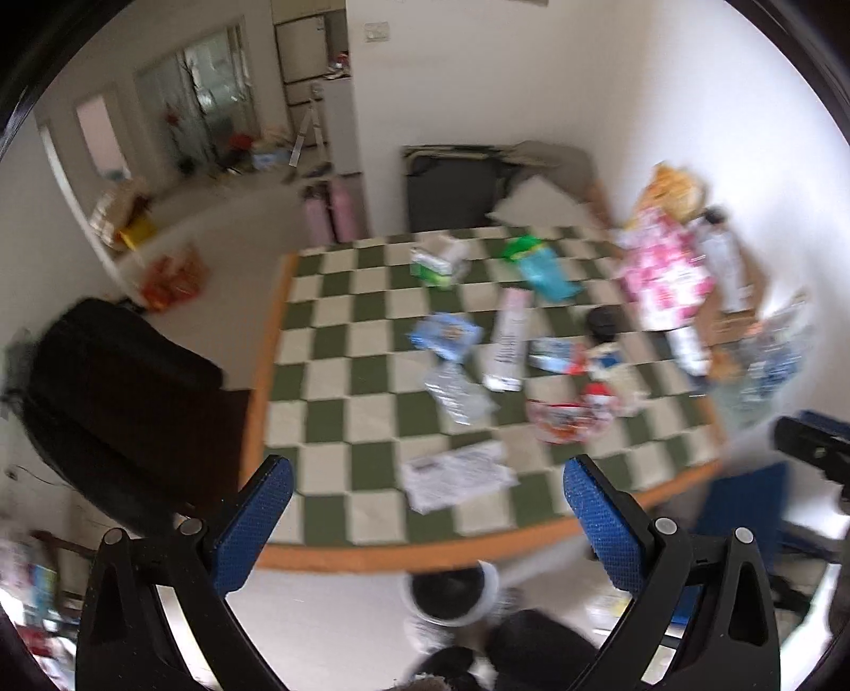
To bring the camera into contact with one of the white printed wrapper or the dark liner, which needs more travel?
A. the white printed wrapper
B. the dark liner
B.
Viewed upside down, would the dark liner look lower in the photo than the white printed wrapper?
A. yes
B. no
B.
